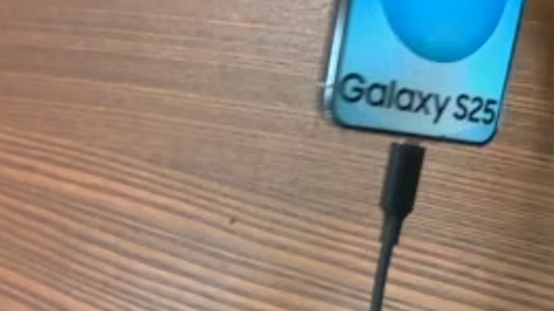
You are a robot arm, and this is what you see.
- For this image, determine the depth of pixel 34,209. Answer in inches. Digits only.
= 16.4
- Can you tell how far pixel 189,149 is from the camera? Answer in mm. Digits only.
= 346
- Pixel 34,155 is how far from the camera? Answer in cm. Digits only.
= 40.9
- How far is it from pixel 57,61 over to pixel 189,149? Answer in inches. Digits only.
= 3.6
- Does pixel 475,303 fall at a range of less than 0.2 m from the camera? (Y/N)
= N
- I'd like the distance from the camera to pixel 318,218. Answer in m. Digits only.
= 0.310
